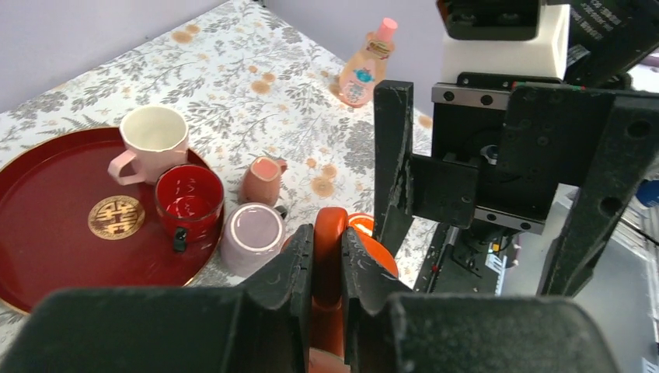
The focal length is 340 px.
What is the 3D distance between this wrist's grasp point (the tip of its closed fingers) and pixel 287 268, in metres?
0.057

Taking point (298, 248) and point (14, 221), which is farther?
point (14, 221)

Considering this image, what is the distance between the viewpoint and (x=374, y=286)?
0.080m

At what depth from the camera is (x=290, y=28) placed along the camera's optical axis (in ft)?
2.815

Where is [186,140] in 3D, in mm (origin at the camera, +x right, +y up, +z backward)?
(-203, 70, -465)

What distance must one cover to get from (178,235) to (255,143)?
0.865 feet

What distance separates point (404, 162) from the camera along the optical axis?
7.54 inches

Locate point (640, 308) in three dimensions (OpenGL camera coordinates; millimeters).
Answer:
(705, -269, -754)

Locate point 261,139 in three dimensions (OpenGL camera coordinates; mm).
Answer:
(-135, 98, -647)

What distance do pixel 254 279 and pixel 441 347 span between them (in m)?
0.063

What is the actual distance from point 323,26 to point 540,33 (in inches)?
31.17

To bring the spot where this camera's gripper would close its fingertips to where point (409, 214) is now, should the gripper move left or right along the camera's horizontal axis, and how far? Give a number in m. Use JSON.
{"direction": "right", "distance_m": 0.054}

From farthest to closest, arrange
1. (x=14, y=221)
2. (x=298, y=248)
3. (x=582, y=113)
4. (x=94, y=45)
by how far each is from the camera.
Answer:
(x=94, y=45) > (x=14, y=221) > (x=582, y=113) > (x=298, y=248)

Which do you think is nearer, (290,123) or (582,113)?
(582,113)

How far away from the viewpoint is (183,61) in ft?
2.237

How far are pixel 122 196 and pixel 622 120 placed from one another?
57.0 centimetres

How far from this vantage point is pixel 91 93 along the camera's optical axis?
0.576 m

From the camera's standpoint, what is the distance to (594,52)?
0.191 m

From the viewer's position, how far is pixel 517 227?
0.682 ft

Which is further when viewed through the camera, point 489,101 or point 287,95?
point 287,95

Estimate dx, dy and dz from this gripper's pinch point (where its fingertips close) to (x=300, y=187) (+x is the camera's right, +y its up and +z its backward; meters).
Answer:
(-0.055, 0.023, -0.470)

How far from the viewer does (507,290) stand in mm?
652

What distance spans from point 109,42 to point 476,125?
2.264ft

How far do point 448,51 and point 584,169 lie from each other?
0.091 m

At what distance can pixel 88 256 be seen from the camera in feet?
1.469

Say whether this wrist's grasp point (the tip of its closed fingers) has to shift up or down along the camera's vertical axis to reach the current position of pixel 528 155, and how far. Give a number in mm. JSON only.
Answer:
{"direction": "up", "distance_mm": 37}

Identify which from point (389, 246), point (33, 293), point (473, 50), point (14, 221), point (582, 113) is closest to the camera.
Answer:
point (582, 113)
